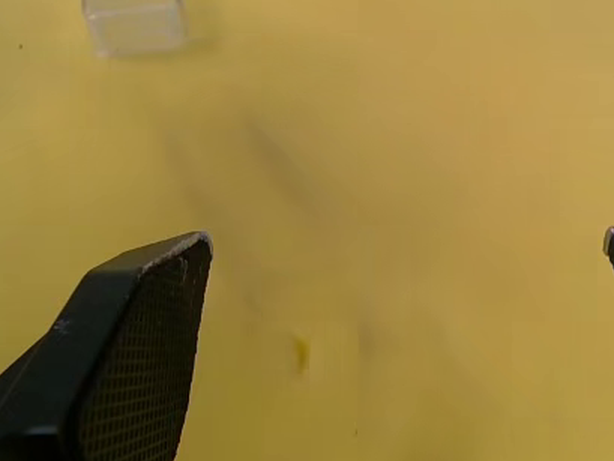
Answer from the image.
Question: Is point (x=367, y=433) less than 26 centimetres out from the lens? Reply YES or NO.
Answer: YES.

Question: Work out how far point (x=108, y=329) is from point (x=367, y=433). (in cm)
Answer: 9.3 centimetres.

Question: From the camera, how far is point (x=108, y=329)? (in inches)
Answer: 2.6 inches.

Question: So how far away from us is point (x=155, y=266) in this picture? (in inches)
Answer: 3.1 inches.

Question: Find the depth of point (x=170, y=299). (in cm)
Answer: 8.5 centimetres.

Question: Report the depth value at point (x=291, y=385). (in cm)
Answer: 15.0 centimetres.

